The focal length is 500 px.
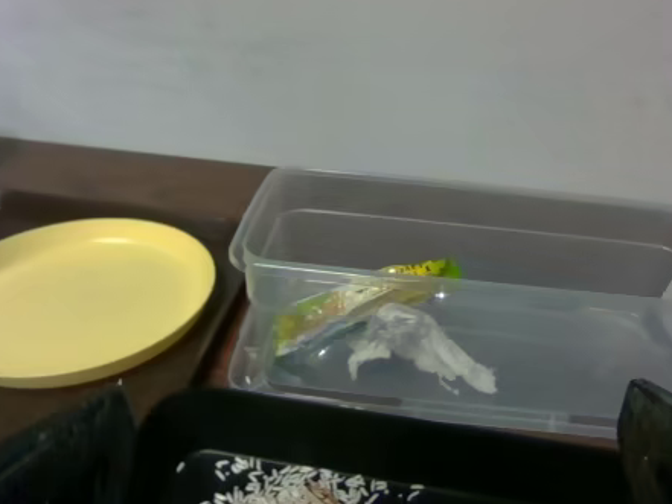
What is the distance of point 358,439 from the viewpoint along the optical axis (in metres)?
0.254

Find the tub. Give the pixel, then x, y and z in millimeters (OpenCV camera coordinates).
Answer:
[492,206], at (116, -34, 357)

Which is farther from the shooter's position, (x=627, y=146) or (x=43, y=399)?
(x=627, y=146)

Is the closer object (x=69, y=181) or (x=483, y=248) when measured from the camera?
(x=483, y=248)

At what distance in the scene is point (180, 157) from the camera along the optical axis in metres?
0.627

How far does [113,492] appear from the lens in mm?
96

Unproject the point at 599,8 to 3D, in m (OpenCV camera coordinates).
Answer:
(0.267, -0.247, 0.478)

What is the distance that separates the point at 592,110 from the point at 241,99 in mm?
398

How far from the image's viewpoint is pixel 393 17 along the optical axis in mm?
512

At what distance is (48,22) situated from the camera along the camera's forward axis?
0.566 meters

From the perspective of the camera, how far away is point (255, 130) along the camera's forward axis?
598mm

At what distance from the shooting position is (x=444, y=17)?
1.655 ft

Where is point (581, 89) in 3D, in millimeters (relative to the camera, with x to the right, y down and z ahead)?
(268, -178, 519)

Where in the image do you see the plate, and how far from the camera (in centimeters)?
[66, 297], 37.3 centimeters

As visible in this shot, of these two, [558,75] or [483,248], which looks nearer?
[483,248]

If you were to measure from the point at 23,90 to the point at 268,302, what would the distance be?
20.52 inches

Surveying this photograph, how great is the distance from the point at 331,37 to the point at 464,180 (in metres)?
0.225

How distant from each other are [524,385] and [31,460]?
0.921ft

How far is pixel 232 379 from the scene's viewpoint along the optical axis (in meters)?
0.314
